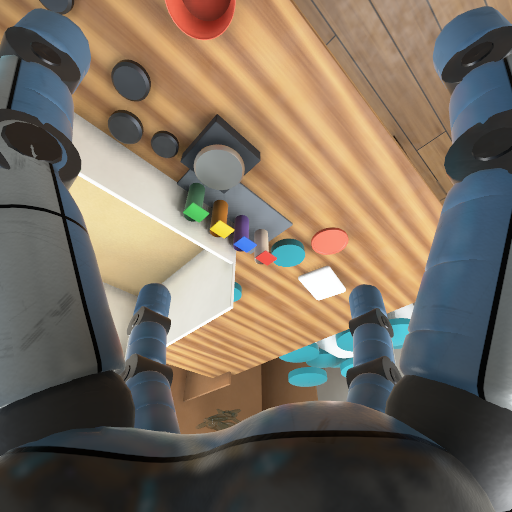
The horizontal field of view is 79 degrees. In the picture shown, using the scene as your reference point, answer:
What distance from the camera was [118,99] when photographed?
53.2 centimetres

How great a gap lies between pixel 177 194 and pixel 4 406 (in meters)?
0.631

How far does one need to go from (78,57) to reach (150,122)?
0.532 m

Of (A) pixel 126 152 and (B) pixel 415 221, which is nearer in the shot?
(A) pixel 126 152

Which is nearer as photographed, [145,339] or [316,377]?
[145,339]

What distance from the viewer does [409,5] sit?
1.002m

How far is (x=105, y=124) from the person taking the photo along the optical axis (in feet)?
1.853

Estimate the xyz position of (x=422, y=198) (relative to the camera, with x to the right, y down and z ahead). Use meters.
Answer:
(0.377, -0.130, 0.695)

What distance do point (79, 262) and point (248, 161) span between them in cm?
56.5

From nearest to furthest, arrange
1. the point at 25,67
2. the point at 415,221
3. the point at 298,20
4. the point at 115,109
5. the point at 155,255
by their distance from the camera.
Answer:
the point at 25,67 → the point at 298,20 → the point at 115,109 → the point at 415,221 → the point at 155,255

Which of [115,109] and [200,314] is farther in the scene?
[200,314]

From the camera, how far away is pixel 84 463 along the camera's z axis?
0.115 ft

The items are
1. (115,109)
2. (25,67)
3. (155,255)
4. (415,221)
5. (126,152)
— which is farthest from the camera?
(155,255)

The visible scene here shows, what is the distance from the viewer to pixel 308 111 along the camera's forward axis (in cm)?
54.8

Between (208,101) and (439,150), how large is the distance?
127.1 centimetres

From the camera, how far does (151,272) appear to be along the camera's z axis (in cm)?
88.4

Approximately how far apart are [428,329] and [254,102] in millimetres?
562

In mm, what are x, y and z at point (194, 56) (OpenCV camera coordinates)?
(-97, -314, 483)

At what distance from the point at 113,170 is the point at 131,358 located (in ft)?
1.636

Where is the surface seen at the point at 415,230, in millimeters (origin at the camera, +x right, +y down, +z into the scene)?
(400, -64, 770)

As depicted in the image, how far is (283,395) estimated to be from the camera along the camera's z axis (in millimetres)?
2039

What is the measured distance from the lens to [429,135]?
1338 mm

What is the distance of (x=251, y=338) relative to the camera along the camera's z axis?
1217 millimetres
